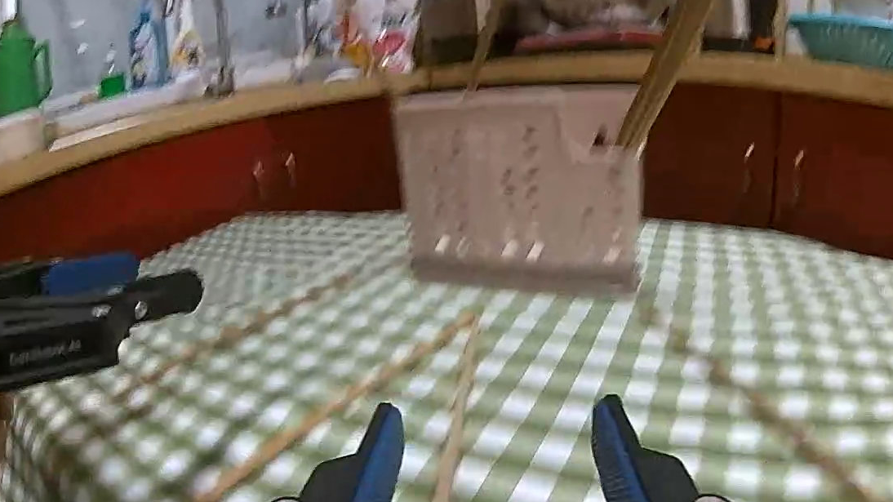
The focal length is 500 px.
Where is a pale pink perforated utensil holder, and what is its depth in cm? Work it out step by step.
Position in the image: (517, 186)
Opposite edges: (517, 88), (517, 286)
Span in pixels = 286 - 88 = 198 px
True span: about 14.4 cm
Distance = focal length * true span / span in pixels = 500 * 14.4 / 198 = 36.4 cm
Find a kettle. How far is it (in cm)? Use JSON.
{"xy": [739, 24], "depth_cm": 70.5}
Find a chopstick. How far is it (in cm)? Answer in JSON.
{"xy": [686, 24], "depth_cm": 24.1}
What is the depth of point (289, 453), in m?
0.222
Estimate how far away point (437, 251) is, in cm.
39.3
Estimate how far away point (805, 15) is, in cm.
67.9
